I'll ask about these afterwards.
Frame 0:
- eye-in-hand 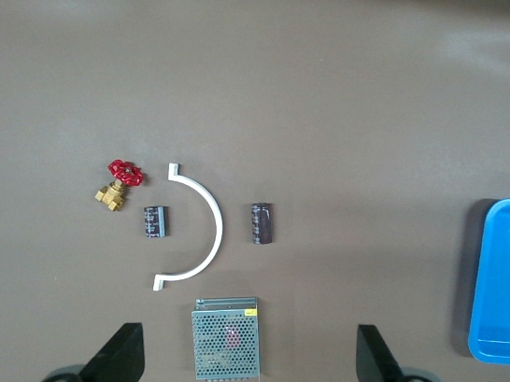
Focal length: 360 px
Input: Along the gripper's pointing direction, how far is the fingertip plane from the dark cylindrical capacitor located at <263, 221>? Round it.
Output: 39 cm
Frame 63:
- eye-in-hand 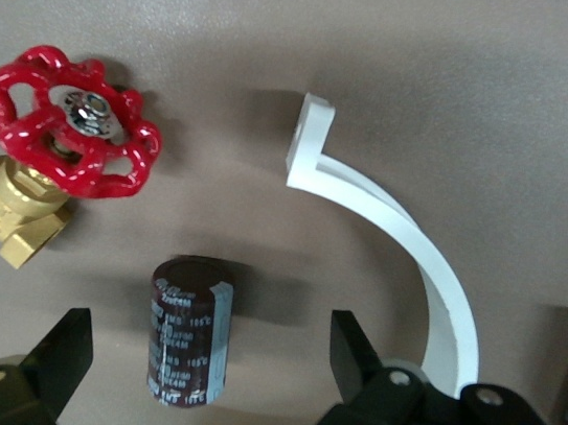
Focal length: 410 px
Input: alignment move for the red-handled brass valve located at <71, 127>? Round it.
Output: left: 3 cm and up: 8 cm
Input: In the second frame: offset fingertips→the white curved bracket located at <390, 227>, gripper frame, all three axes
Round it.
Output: right: 6 cm, up: 5 cm and back: 4 cm
